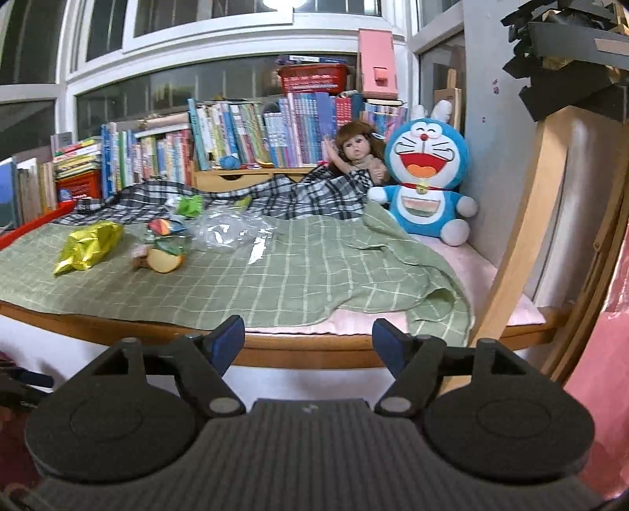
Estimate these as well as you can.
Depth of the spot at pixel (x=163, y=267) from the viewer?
about 0.408m
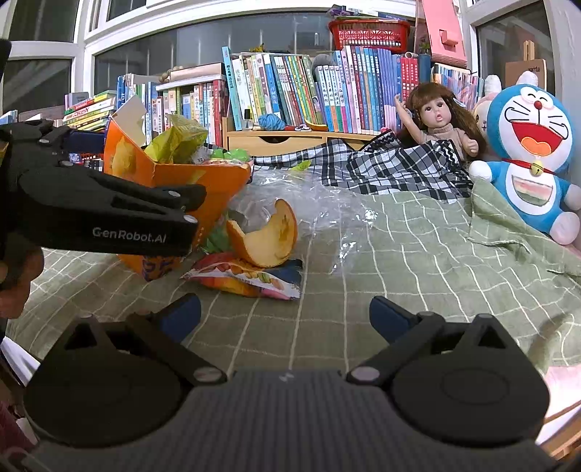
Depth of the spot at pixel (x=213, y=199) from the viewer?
about 0.211m
